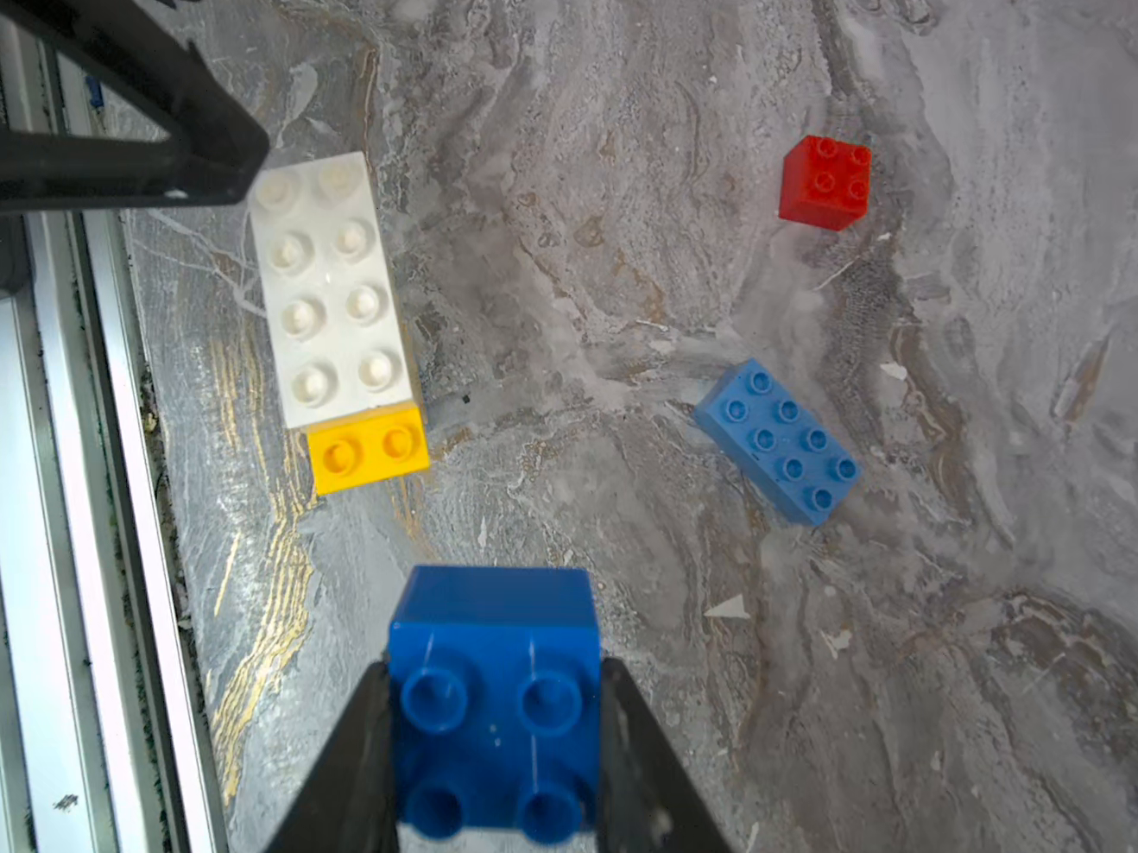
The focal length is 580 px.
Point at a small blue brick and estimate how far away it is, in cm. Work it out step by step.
Position in the image: (770, 435)
Opposite edges: (747, 475), (808, 413)
Size in pixels = sqrt((808 - 747)^2 + (475 - 413)^2) = 87 px
Actual size: about 3.6 cm
Distance from the camera = focal length * actual size / size in pixels = 580 * 3.6 / 87 = 24.0 cm
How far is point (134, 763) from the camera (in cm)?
23.1
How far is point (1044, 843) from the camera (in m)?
0.248
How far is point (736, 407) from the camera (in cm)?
25.0
